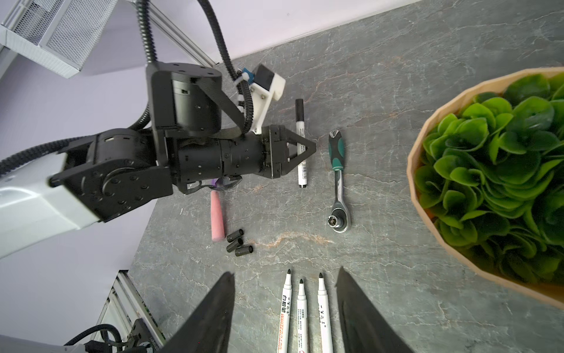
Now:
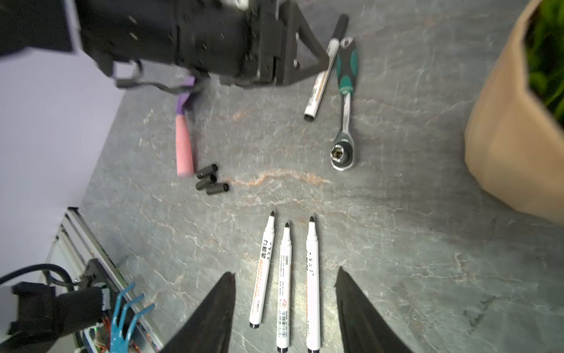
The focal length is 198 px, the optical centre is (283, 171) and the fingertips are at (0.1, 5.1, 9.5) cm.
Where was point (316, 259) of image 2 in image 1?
[327, 312]
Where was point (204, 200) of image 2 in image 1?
[233, 261]
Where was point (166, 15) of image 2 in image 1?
[217, 158]
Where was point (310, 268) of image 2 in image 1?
[322, 320]
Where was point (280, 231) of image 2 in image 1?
[296, 287]
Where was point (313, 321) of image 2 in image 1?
out of view
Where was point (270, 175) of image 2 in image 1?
[285, 237]
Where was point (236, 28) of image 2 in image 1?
[255, 147]
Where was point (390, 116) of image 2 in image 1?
[373, 186]
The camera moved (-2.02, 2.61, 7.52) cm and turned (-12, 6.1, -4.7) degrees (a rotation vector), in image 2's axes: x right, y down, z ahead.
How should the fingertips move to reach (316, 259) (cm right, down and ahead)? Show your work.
Match in image 1: (327, 312)
Lens distortion: small
With the camera's turn undone = (327, 312) rotated by (12, -6.1, 4.7) degrees = (293, 257)
Shift in x = 293 - 316 = -23 px
Pixels from centre = 293 - 283 = 10 px
Depth = (focal length × move right - pixels from centre × move ahead) / shift = (198 × (-2.02) - 10 × 7.52) / (-23) = (-399.96 - 75.2) / (-23) = -475.16 / (-23) = 20.7 cm
Right of the camera ≈ 3.5 cm
Down from the camera ≈ 8.6 cm
From the fingertips = (right, down, depth) - fingertips = (3.5, 8.6, 20.7) - (0.1, 5.1, 9.5) = (3.4, 3.5, 11.2) cm
Between the fingers? no
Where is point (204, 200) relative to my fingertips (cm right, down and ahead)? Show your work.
Match in image 1: (233, 261)
Lens distortion: small, but non-square pixels can throw off triangulation
Depth by eye ≈ 31.8 cm
Right of the camera ≈ -12.6 cm
Down from the camera ≈ 4.3 cm
From the fingertips = (right, down, depth) - fingertips = (-12.6, 4.3, 31.8) - (0.1, 5.1, 9.5) = (-12.7, -0.8, 22.3) cm
Between the fingers? no
